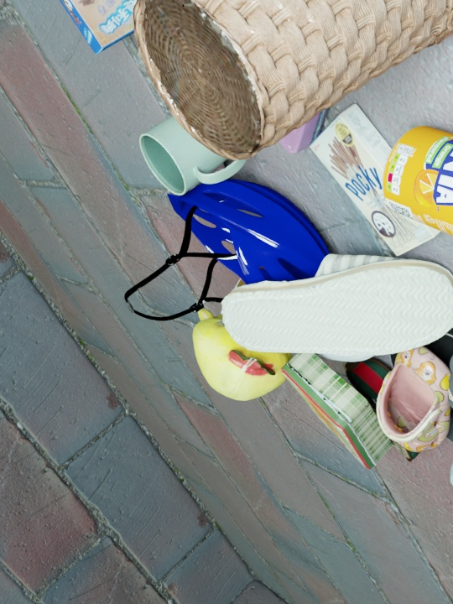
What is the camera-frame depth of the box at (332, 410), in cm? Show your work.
Opposite edges: (294, 354), (384, 454)
True span across the view ≈ 17.1 cm
Span in the image = √((384 - 294)² + (454 - 354)²) = 135 px
Focal length ≈ 770 px
Distance from the camera = focal length × true span / span in the image = 770 × 17.1 / 135 = 97.5 cm
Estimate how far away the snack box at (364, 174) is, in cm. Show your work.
Opposite edges: (332, 121), (426, 242)
True span across the view ≈ 15.4 cm
Span in the image = √((426 - 332)² + (242 - 121)²) = 153 px
Distance from the camera = focal length × true span / span in the image = 770 × 15.4 / 153 = 77.5 cm
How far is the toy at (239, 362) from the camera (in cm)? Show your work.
Opposite edges: (192, 330), (284, 381)
True span across the view ≈ 13.6 cm
Span in the image = √((284 - 192)² + (381 - 330)²) = 105 px
Distance from the camera = focal length × true span / span in the image = 770 × 13.6 / 105 = 99.7 cm
